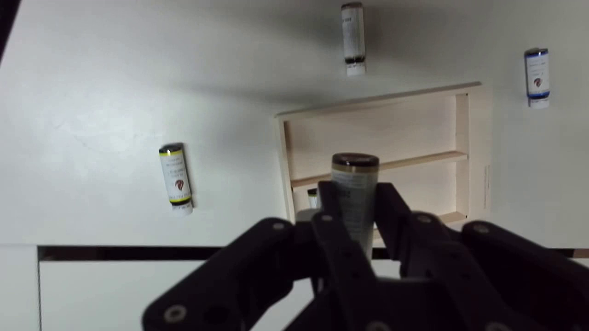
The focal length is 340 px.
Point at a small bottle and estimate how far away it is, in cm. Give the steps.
Location: (536, 55)
Edges: (536, 48), (538, 108)
Span in the image = sqrt((538 - 536)**2 + (108 - 48)**2) = 60 px
Real span ~ 8.2 cm
Distance = focal length * real span / span in the image = 340 * 8.2 / 60 = 46.5 cm
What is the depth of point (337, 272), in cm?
9.0
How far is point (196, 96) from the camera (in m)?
0.377
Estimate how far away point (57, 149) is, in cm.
35.6
